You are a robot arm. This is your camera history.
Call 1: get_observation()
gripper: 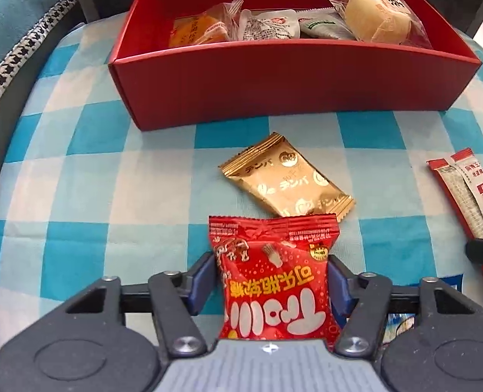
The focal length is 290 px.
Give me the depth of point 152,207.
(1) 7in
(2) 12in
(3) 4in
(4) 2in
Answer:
(1) 7in
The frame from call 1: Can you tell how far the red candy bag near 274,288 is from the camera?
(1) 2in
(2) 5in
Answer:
(2) 5in
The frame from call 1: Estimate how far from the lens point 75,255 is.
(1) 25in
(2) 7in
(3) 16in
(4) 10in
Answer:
(2) 7in
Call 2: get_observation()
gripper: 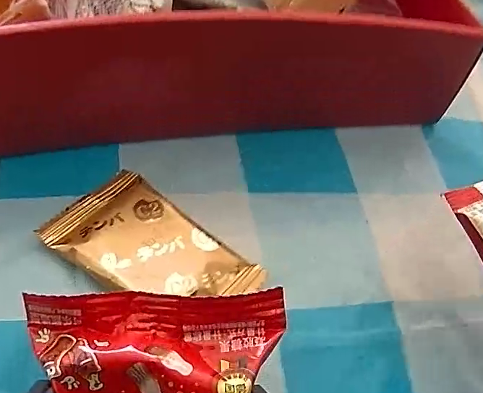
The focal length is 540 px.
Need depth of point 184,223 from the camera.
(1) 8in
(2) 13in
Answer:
(1) 8in
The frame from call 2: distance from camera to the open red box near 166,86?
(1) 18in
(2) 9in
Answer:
(2) 9in
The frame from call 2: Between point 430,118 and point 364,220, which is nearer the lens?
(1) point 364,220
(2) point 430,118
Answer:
(1) point 364,220
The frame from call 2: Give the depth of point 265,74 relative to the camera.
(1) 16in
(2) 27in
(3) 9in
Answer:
(3) 9in
